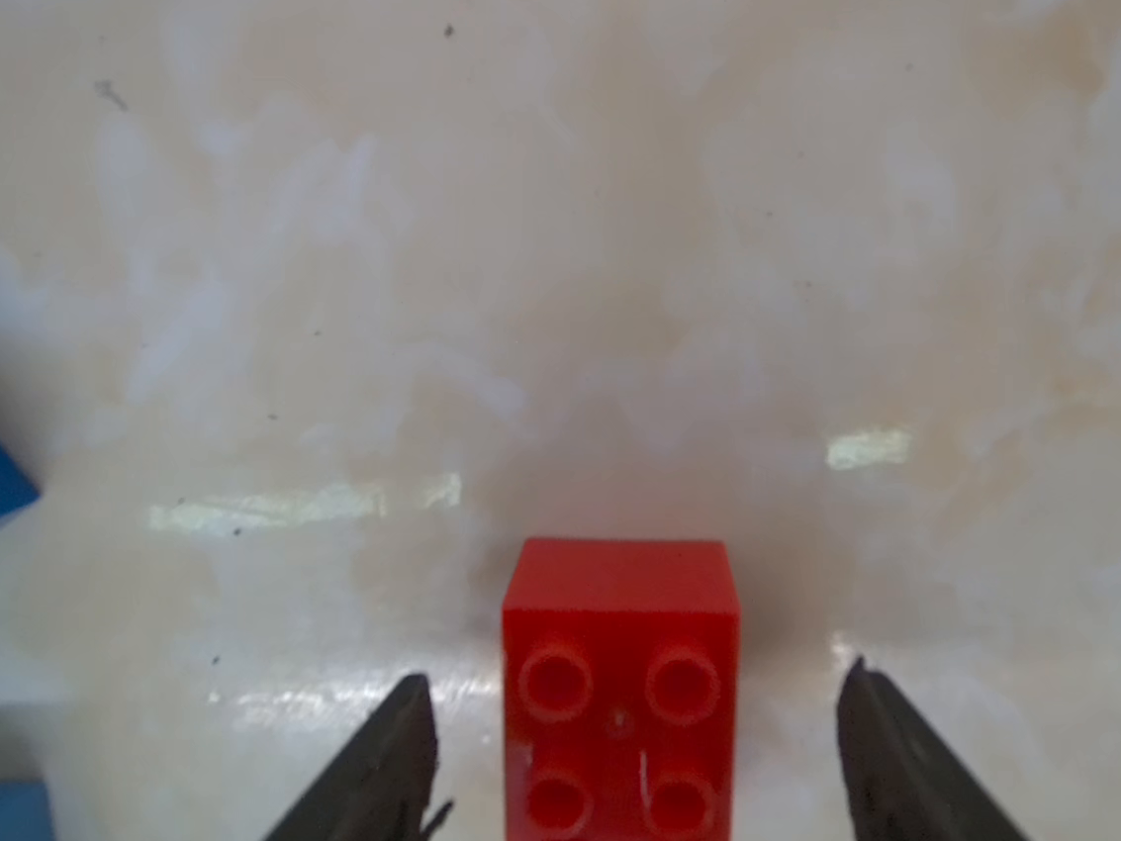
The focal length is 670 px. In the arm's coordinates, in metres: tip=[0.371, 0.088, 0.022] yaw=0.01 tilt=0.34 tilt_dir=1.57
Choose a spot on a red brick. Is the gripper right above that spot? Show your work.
Red brick: at (617, 739)
Going straight down, the gripper lands at: (648, 727)
Offset right in the image ≈ -0.004 m
Offset up in the image ≈ 0.007 m
Image right, in the arm's axes = (cos(yaw), sin(yaw)) = (cos(0.01), sin(0.01)) = (1.000, 0.010)
Image up, in the arm's axes = (-sin(yaw), cos(yaw)) = (-0.010, 1.000)
Move = offset right · image right + offset up · image up = -0.004 · (1.000, 0.010) + 0.007 · (-0.010, 1.000) = (-0.004, 0.007) m
Goal = tip + move = (0.371, 0.088) + (-0.004, 0.007) = (0.367, 0.095) m
Distance to move = √((-0.004)² + 0.007²) = 0.008 m
Lined up (within 0.02 m)? 0.008 < 0.02, so yes
